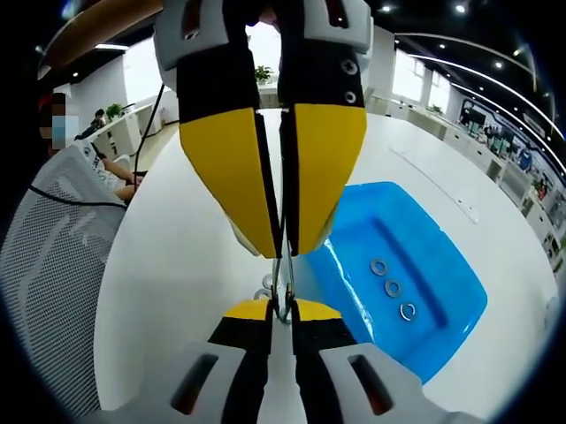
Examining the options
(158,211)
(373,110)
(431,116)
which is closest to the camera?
(158,211)

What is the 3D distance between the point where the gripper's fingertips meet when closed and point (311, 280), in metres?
0.036

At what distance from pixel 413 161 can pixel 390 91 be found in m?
4.506

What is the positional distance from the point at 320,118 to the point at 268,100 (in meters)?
2.998

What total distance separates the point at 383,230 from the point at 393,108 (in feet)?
11.562

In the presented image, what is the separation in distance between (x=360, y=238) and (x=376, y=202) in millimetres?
43

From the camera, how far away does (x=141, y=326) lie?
4.17 inches

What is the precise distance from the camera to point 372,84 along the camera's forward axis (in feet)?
9.969

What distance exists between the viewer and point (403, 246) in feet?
0.560

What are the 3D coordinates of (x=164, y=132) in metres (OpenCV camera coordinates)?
(-2.558, -1.802, 3.129)

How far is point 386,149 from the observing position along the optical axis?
0.396 metres

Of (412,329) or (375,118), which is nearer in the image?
(412,329)

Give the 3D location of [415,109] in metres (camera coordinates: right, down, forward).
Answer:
(2.053, -1.663, 2.044)

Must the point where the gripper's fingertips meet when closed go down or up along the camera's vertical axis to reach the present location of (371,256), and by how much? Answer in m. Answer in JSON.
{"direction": "up", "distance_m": 0.021}

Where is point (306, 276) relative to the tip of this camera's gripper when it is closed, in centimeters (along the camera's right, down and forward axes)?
(1.5, -0.9, 3.2)

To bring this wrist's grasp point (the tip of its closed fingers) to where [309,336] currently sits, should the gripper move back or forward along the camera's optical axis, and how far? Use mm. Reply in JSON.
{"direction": "back", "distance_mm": 58}

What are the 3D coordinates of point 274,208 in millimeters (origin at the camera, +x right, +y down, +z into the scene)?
(-3, -3, 59)

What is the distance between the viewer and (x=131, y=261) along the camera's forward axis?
6.04 inches

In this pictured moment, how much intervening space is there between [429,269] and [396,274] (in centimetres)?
3.6

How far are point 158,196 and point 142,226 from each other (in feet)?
0.213

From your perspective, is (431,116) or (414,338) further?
(431,116)

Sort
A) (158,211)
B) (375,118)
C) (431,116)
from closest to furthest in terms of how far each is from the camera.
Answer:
(158,211)
(375,118)
(431,116)

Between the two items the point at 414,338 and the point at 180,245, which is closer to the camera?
the point at 414,338

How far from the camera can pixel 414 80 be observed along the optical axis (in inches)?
116.38

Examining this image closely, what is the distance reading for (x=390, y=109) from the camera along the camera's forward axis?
2629 mm

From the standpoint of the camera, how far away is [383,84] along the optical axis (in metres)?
3.026

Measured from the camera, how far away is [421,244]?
0.148 meters
